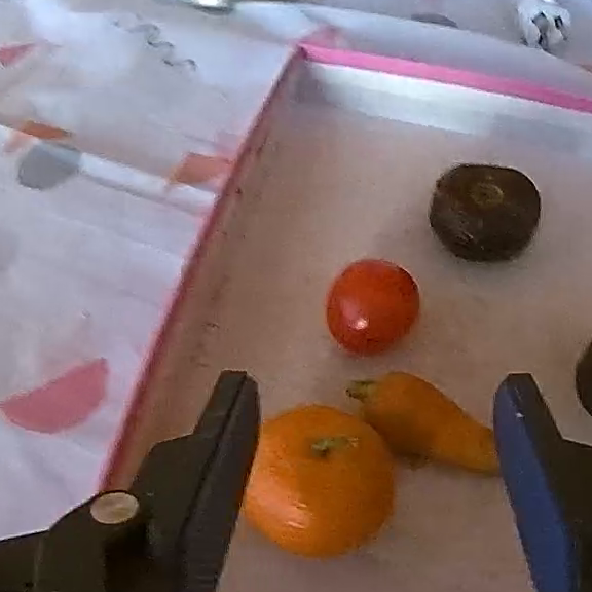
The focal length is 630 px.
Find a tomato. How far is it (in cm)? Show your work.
Position in the image: (372, 306)
Endpoints: (372, 259), (372, 356)
Size in pixels = 356 - 259 = 97 px
True size ~ 3.0 cm
Depth = focal length * true size / size in pixels = 630 * 3.0 / 97 = 19.5 cm
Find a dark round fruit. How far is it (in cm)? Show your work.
Position in the image: (483, 212)
Endpoints: (429, 213), (541, 213)
Size in pixels = 541 - 429 = 112 px
True size ~ 4.2 cm
Depth = focal length * true size / size in pixels = 630 * 4.2 / 112 = 23.6 cm
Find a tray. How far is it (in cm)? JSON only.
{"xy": [553, 258], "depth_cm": 24.2}
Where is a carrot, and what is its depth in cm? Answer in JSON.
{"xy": [426, 423], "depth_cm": 16.6}
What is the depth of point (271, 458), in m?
0.14
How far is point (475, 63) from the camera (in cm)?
31.6
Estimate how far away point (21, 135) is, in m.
0.26
